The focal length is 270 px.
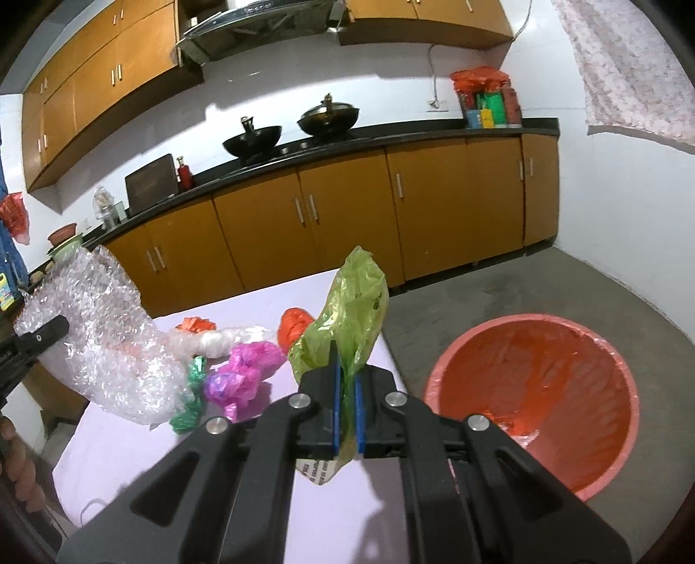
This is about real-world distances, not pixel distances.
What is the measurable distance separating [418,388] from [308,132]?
1.236 meters

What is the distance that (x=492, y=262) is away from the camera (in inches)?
54.66

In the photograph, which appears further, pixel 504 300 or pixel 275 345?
pixel 504 300

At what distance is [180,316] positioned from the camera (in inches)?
21.43

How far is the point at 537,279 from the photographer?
3.772 ft

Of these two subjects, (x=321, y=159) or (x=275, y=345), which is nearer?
(x=275, y=345)

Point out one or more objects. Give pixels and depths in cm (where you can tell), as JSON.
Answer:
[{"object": "white table", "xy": [268, 300], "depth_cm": 52.0}, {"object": "red bin", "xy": [534, 398], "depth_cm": 33.4}, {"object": "green plastic bag", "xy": [352, 311], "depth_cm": 11.5}, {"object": "green scrap", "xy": [190, 398]}, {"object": "white bag", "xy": [217, 340], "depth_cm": 36.2}]

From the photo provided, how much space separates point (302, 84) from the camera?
4.124ft

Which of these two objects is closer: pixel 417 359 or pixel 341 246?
pixel 417 359

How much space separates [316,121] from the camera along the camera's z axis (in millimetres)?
1092

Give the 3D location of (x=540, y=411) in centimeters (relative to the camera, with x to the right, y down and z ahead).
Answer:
(32.6, 21.5, 32.1)

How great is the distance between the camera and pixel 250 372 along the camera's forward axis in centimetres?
28.4

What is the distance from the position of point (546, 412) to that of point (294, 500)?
39.9cm

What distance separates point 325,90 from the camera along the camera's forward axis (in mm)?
1296

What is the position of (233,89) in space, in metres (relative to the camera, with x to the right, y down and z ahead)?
(-0.678, -1.172, 1.195)

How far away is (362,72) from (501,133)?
90.7 centimetres

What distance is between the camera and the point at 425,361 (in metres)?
0.931

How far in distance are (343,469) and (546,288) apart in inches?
52.86
